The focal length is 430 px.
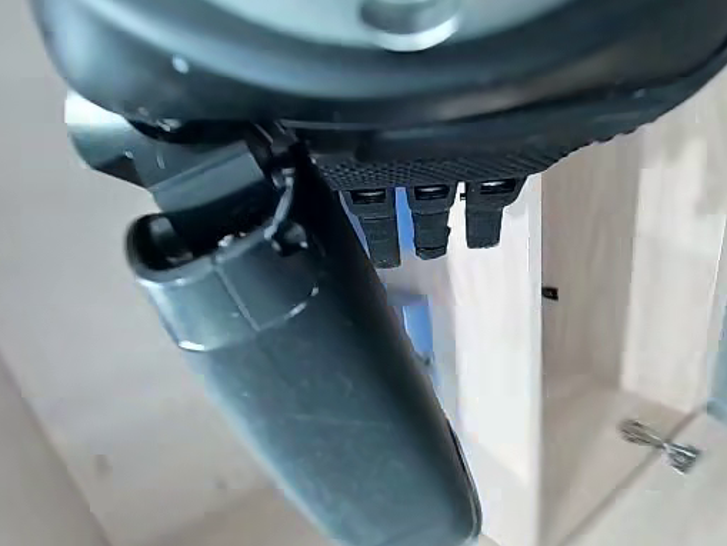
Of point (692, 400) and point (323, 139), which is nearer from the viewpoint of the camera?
point (323, 139)

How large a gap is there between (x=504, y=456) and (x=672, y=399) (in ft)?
1.16

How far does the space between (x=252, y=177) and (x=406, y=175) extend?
0.101 ft

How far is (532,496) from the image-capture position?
404 millimetres

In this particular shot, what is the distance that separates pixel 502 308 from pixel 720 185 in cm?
35.8

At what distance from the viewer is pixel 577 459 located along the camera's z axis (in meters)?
0.53

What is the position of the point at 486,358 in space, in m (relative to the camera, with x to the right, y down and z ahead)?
(0.114, 0.079, 0.389)

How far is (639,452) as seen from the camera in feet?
1.77

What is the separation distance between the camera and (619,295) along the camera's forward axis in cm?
59.8

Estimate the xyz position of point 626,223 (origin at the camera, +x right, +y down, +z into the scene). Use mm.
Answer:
(353, -66, 563)

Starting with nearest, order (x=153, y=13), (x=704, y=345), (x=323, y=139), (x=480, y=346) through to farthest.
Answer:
(x=153, y=13), (x=323, y=139), (x=480, y=346), (x=704, y=345)

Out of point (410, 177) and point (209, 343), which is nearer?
point (209, 343)

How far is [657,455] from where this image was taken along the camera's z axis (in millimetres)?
533

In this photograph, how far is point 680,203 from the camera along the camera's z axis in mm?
521

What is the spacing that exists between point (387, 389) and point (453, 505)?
3.0 cm

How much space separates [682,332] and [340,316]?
0.67 metres

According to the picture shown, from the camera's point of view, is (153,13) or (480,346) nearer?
(153,13)

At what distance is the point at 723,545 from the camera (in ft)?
1.44

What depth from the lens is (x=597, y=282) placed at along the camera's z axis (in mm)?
616

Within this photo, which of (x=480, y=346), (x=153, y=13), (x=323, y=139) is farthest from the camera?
(x=480, y=346)

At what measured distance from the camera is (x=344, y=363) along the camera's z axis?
63 millimetres

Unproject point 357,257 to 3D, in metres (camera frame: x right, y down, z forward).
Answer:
(-0.001, -0.002, 0.068)

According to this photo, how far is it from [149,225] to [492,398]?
1.291ft
